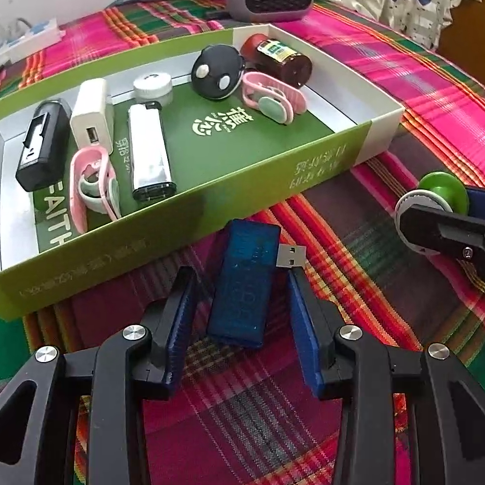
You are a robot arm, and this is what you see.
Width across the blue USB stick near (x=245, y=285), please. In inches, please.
0.9
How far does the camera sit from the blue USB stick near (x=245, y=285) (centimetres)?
11.3
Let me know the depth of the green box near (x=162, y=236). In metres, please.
0.117
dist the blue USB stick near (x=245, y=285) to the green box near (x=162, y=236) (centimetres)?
3.8
